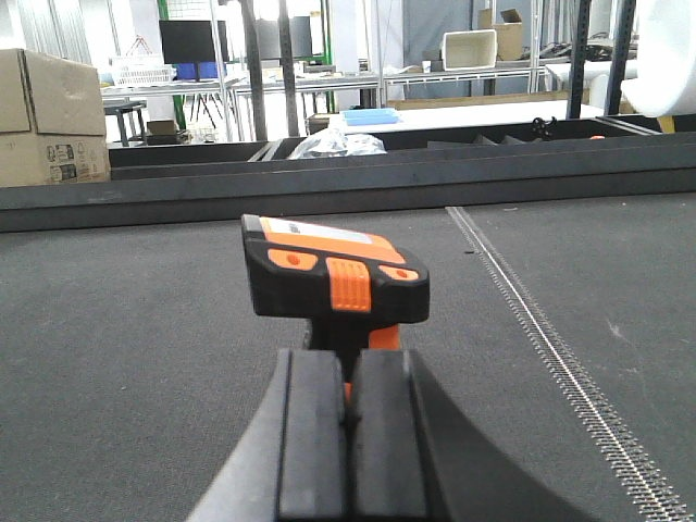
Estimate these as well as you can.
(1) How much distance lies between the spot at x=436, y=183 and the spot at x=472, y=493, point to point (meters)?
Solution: about 0.832 m
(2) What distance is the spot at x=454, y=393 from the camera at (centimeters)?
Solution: about 43.3 cm
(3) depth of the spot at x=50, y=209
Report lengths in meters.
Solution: about 0.891 m
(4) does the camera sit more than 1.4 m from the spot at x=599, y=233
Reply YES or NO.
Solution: NO
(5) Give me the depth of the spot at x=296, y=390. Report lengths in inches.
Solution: about 3.9 in
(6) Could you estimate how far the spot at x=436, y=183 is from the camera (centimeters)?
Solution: about 88.4 cm
